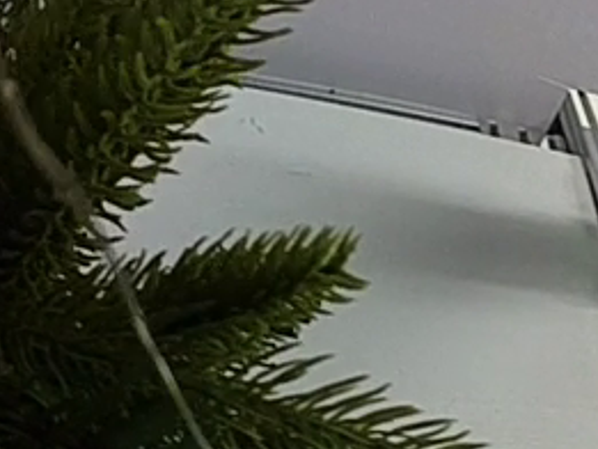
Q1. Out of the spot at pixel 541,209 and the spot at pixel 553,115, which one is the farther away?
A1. The spot at pixel 553,115.

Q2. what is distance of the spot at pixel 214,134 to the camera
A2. Roughly 59.5 cm.

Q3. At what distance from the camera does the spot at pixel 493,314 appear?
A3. Roughly 51.8 cm.

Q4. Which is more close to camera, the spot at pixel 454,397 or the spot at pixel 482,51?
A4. The spot at pixel 454,397.

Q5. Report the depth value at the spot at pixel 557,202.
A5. Roughly 61.1 cm.

